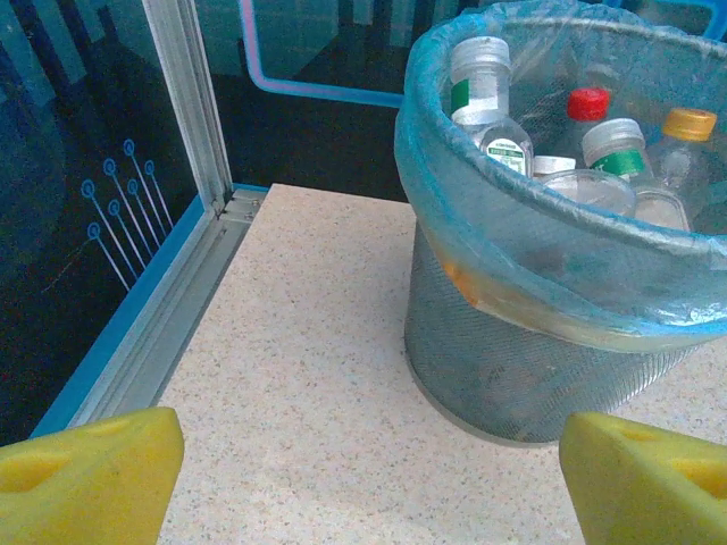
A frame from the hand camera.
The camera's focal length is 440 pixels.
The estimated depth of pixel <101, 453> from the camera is 2.8 inches.
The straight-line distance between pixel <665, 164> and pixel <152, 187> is 20.6 inches.
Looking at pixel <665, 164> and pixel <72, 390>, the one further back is pixel <72, 390>.
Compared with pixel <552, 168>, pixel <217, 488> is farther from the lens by 2.0 inches.
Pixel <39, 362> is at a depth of 15.7 inches.
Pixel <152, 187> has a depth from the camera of 20.8 inches.
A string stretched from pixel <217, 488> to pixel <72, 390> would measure 7.5 inches.
